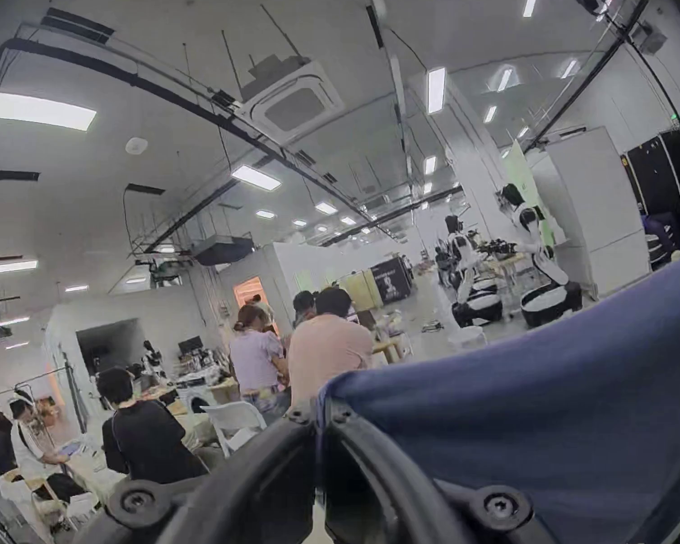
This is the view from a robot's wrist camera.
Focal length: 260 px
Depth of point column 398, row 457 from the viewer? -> 63 mm
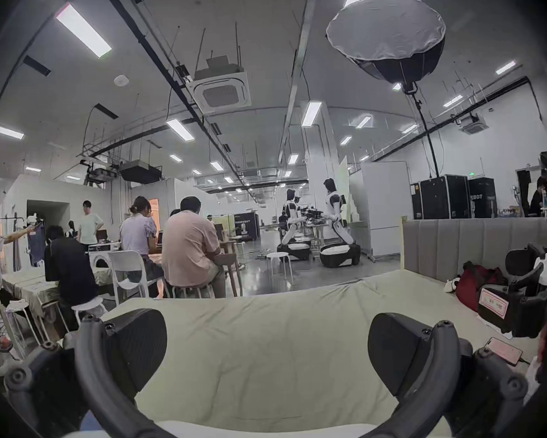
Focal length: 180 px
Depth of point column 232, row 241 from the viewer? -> 1946 mm
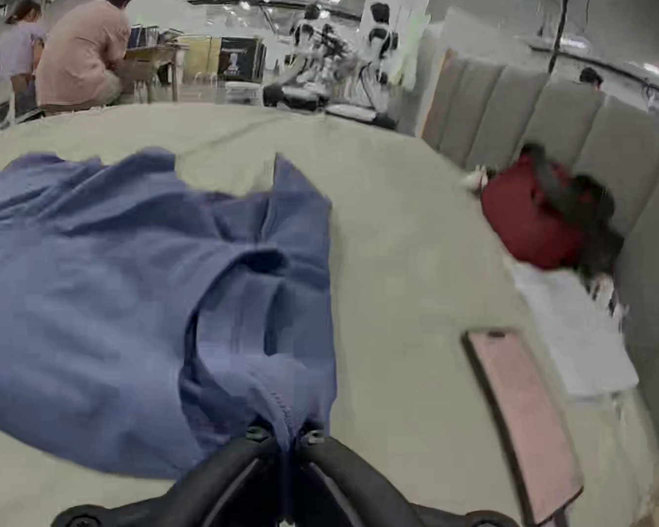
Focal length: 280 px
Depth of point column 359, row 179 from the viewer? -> 404 mm
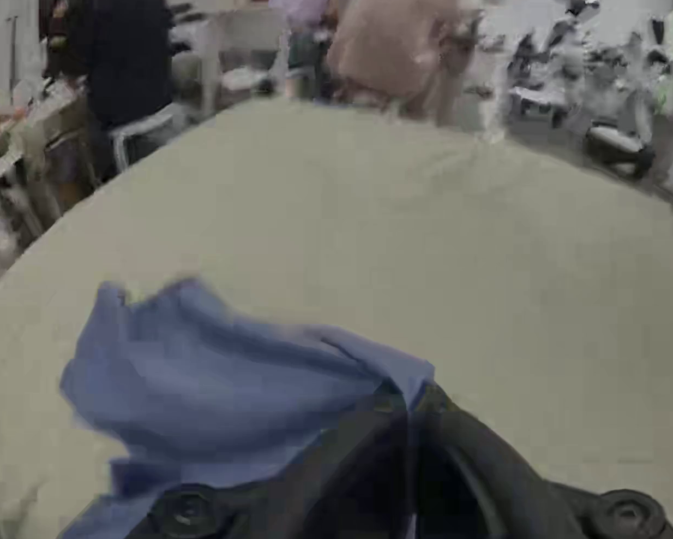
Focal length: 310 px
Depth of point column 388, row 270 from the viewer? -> 386 mm
